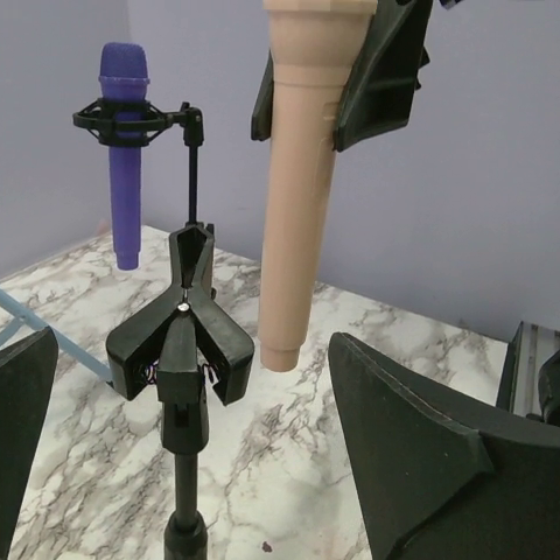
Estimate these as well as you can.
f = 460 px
Pushing the purple mic @ (124,78) rightward: does that bring it nearer the image centre?
yes
Suppose the purple mic @ (124,78) gets flicked horizontally so it leaves the picture as soon as possible. Does it go right or left?
left
